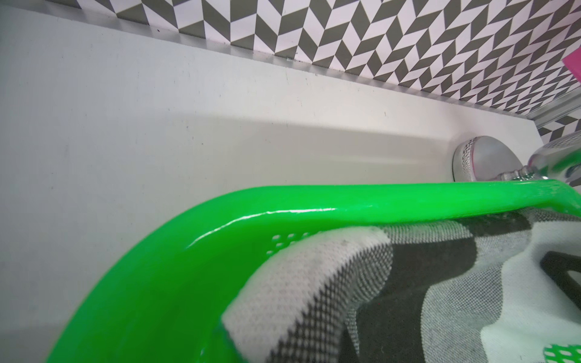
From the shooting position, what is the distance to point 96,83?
0.175 meters

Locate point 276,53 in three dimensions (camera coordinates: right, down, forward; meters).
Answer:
(-0.025, -0.154, 0.255)

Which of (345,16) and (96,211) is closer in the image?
(96,211)

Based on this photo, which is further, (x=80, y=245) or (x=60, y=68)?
(x=60, y=68)

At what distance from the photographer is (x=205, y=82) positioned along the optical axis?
0.213m

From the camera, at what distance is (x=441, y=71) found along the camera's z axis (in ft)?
1.088

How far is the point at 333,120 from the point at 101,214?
0.241m

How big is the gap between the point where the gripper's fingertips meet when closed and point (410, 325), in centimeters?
6.3

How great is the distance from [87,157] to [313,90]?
0.232 m

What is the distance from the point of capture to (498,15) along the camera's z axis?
26.1 centimetres

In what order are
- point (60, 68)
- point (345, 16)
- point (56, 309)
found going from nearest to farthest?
point (56, 309)
point (60, 68)
point (345, 16)

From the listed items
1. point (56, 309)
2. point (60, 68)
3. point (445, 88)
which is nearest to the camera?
point (56, 309)

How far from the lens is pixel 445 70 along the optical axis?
0.332 meters

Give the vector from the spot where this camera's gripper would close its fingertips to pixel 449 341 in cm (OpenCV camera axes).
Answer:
(8.7, 3.3, 2.0)

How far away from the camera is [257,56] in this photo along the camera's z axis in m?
0.247

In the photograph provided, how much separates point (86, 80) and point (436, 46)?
1.334 feet

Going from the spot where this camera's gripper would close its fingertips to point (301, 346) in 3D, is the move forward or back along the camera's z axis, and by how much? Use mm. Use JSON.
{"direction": "back", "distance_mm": 39}

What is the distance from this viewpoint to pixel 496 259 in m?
0.106

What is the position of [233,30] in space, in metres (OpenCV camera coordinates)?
(-0.070, -0.160, 0.225)

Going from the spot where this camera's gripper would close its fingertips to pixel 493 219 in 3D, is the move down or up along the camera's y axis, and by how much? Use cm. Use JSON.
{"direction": "up", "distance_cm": 3.4}

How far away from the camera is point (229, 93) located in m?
0.219

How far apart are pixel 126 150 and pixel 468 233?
0.232 meters

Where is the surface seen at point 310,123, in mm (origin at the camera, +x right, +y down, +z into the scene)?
(17, -70, 249)

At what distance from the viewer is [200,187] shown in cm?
17.5

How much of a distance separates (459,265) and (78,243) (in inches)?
8.76

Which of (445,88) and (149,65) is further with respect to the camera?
(445,88)

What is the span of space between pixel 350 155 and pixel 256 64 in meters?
0.154
